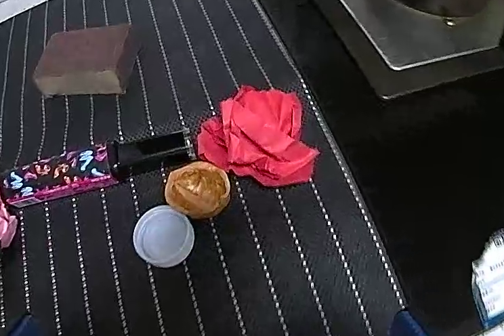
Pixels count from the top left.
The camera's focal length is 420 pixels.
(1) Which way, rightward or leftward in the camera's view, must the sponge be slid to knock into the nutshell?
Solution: Rightward.
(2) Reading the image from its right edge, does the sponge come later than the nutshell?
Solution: Yes.
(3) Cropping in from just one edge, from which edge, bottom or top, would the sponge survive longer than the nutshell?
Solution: Bottom.
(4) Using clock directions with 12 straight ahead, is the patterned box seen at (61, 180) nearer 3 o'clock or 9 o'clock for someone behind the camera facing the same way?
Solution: 9 o'clock.
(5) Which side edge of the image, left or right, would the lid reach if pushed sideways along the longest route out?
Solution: Right.
